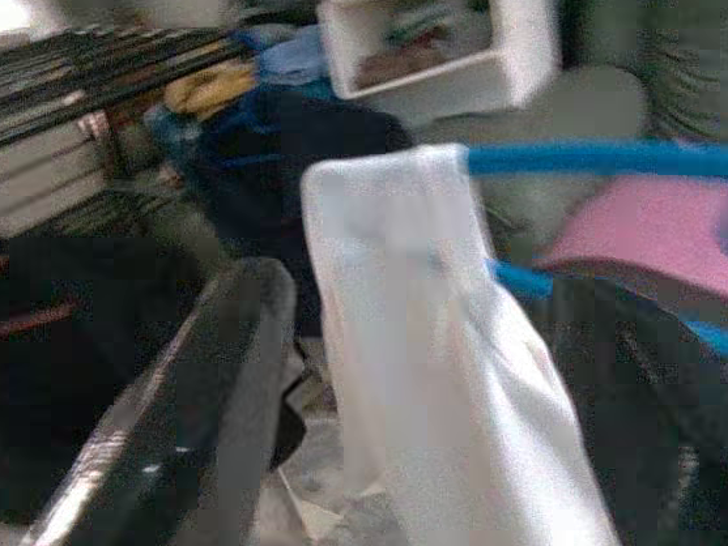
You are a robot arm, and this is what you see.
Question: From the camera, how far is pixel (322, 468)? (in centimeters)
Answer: About 105 centimeters.

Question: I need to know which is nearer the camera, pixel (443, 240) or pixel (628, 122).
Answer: Pixel (443, 240) is closest.

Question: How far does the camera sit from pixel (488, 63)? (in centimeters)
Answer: Estimated at 86 centimeters.

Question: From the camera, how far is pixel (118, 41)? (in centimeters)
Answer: 92 centimeters from the camera.

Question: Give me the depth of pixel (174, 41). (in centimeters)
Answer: I'd say 85 centimeters.

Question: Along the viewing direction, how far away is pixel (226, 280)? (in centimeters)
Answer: About 9 centimeters from the camera.

